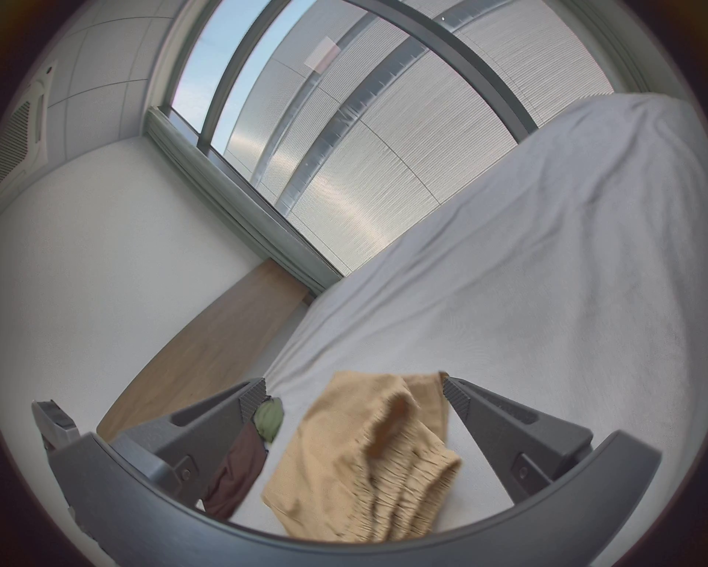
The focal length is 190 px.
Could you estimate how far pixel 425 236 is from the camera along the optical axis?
633mm

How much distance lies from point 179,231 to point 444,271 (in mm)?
1563

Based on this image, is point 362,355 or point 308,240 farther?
point 308,240

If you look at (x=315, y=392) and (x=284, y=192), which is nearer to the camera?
(x=315, y=392)

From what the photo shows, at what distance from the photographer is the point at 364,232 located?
1.14 meters

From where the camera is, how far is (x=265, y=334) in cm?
104.9

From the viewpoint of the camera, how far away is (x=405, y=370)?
26.1cm

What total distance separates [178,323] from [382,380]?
114.7 cm

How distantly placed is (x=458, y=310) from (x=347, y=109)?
111.1 cm

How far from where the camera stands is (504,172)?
1.532 ft

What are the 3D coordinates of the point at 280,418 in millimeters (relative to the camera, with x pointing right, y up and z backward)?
(-187, -346, -411)

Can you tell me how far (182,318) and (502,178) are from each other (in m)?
1.54

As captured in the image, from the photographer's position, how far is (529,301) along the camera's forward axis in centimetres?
17.4

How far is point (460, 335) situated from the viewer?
0.23 m

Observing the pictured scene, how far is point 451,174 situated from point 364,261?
2.375 feet

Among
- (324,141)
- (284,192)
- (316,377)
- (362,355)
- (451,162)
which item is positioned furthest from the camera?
(284,192)

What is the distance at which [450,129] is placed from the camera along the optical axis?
2.335ft

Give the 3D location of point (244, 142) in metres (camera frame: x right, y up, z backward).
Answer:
(-0.772, 0.999, -1.046)

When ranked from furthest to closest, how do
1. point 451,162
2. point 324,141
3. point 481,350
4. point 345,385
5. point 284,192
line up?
point 284,192 > point 324,141 > point 451,162 > point 345,385 > point 481,350

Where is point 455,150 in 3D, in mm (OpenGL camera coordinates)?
(507, 661, -758)

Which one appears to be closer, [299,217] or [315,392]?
[315,392]

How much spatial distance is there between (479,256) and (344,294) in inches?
25.30

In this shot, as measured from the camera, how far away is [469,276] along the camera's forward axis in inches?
11.79
